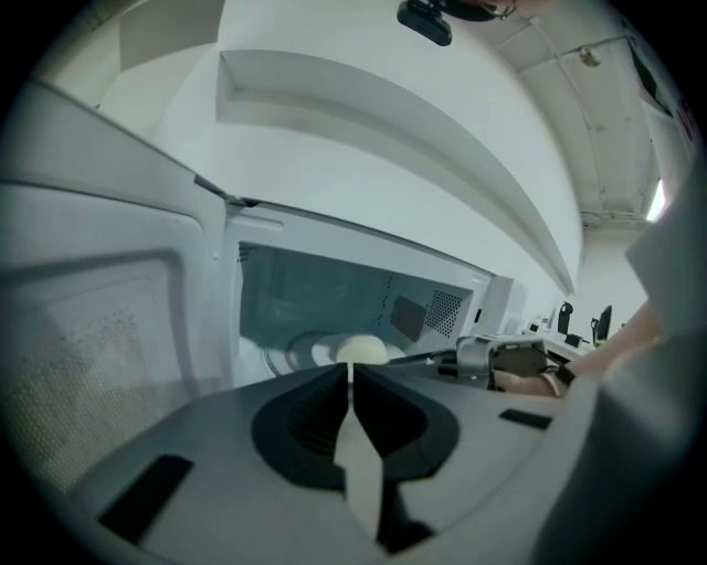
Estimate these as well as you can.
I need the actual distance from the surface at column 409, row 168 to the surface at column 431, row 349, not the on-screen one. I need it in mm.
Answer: Best guess: 549 mm.
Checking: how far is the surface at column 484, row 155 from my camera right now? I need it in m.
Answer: It's 0.42 m away.
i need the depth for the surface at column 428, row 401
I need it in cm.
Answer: Its depth is about 6 cm.
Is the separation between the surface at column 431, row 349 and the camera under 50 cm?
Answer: Yep.
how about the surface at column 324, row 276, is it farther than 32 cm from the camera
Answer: Yep.
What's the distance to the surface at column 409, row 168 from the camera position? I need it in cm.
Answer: It's roughly 48 cm from the lens.
